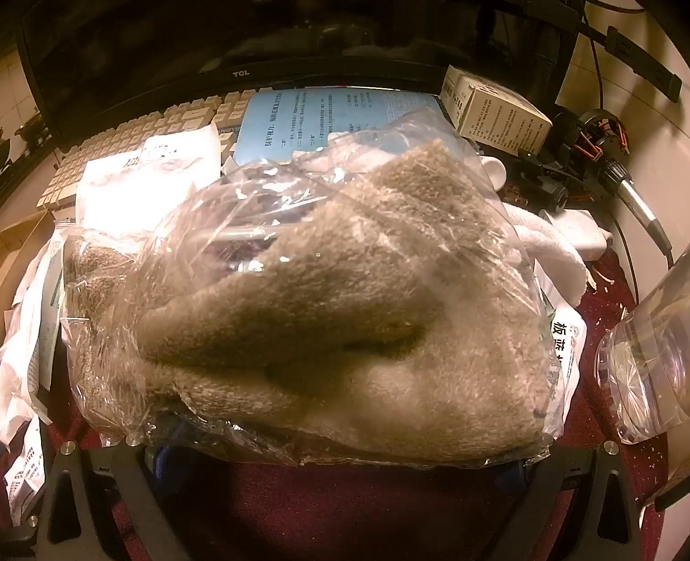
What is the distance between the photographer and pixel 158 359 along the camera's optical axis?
2.35 inches

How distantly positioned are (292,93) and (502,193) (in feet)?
0.66

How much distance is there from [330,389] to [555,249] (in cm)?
13.1

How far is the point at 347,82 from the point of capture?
0.24 metres

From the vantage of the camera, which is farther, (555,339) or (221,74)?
(221,74)

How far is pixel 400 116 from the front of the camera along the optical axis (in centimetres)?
20.5

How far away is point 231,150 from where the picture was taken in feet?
0.65

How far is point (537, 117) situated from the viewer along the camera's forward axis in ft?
0.48

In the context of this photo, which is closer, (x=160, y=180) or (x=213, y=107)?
(x=160, y=180)

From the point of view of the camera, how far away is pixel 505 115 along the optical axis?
154 mm

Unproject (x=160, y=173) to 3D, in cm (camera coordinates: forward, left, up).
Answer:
(12.7, 10.5, 6.3)

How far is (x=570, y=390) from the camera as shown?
9.7 centimetres

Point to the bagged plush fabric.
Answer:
[343, 302]

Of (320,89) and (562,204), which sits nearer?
(562,204)

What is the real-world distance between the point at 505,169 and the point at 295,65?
226mm

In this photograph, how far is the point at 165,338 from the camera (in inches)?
2.28

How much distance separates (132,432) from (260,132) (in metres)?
0.21

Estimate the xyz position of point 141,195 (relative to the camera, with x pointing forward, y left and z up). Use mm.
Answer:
(121, 113, 49)
